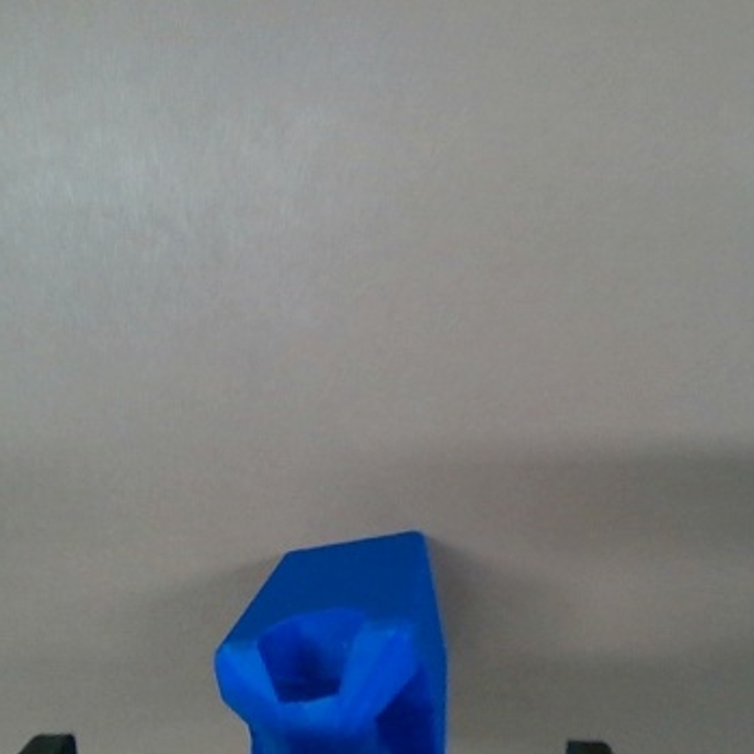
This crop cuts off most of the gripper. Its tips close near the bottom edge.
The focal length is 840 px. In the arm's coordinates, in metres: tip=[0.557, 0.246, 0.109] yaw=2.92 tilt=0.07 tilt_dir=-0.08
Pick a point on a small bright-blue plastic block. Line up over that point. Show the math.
Small bright-blue plastic block: pixel (331, 662)
Spot straight below the gripper: (353, 679)
Error right in the image ≈ -0.007 m
Error up in the image ≈ -0.001 m
Image right, in the arm's axes = (cos(yaw), sin(yaw)) = (cos(2.92), sin(2.92)) = (-0.976, 0.220)
Image up, in the arm's axes = (-sin(yaw), cos(yaw)) = (-0.220, -0.976)
Move = error right × image right + error up × image up = -0.007 × (-0.976, 0.220) + (-0.001) × (-0.220, -0.976) = (0.007, -0.001) m
Goal = tip + move = (0.557, 0.246) + (0.007, -0.001) = (0.564, 0.245) m
Distance to move = √(0.007² + (-0.001)²) = 0.007 m
Lined up already (within 0.02 m)? 0.007 < 0.02, so yes
